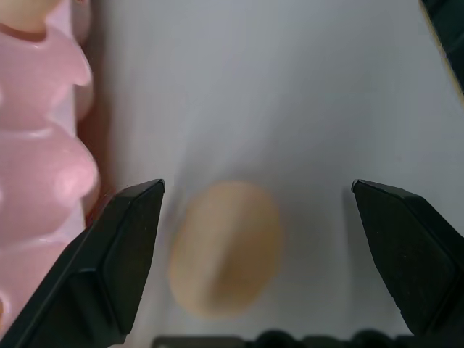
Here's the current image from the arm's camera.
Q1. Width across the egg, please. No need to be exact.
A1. about 4cm

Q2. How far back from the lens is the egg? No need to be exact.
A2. about 10cm

